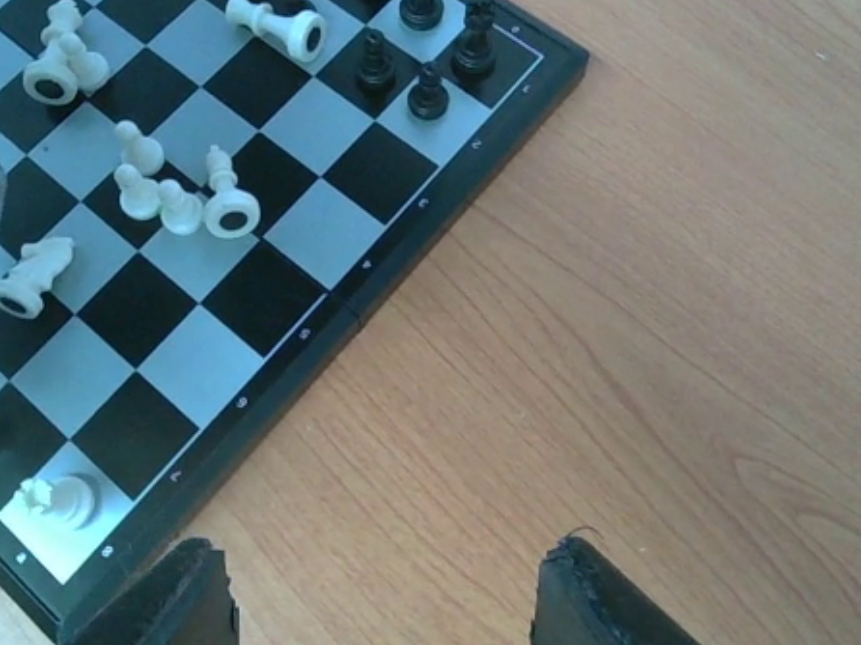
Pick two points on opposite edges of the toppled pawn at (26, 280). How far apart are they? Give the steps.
Physical span ~ 3.0 cm
Edges: (9, 311), (52, 238)
Span in the image = sqrt((52 - 9)**2 + (311 - 238)**2) = 85 px
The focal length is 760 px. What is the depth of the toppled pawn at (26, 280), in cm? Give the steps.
Depth = focal length * physical span / span in the image = 760 * 3.0 / 85 = 26.8 cm
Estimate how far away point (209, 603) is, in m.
0.079
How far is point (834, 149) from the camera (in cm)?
29.6
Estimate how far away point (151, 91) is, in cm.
29.7
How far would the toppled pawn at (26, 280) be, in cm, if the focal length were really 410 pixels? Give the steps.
Depth = focal length * physical span / span in the image = 410 * 3.0 / 85 = 14.5 cm
